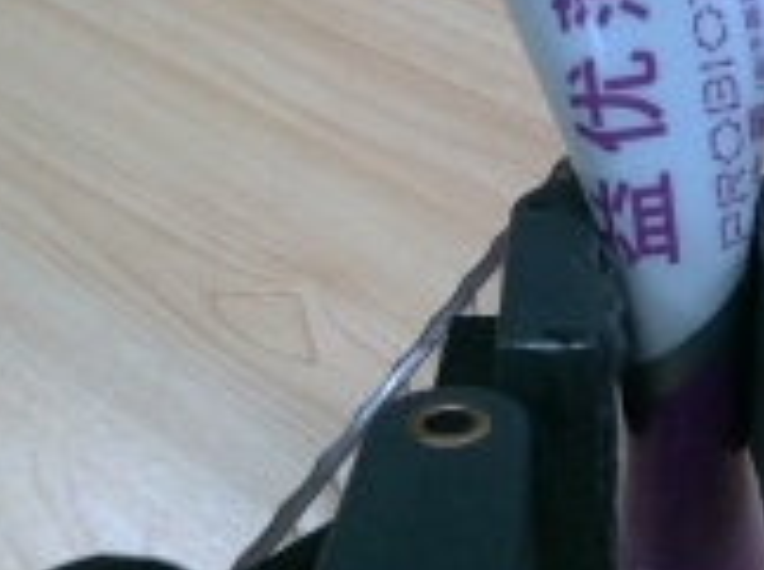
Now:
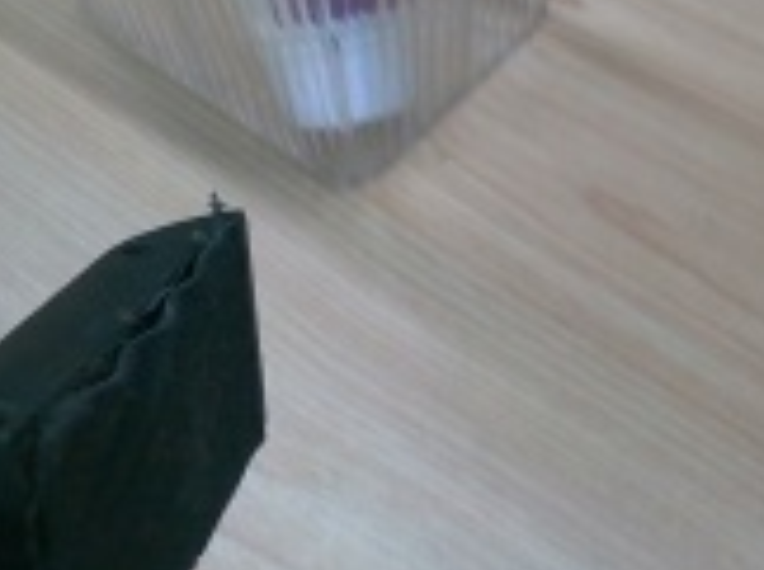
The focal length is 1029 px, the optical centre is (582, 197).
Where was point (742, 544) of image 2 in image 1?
out of view
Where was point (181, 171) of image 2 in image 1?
out of view
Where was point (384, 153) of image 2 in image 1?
out of view
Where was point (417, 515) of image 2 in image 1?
out of view
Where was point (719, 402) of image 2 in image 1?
out of view
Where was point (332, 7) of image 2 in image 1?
out of view
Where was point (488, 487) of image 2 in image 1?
out of view
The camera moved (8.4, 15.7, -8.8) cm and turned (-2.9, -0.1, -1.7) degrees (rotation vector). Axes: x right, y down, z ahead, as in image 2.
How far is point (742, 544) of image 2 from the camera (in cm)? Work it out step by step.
Match in image 1: out of view, so can't triangulate
Depth by eye ≈ 20.0 cm
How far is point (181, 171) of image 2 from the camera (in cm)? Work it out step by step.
Match in image 1: out of view, so can't triangulate
Depth by eye ≈ 23.9 cm
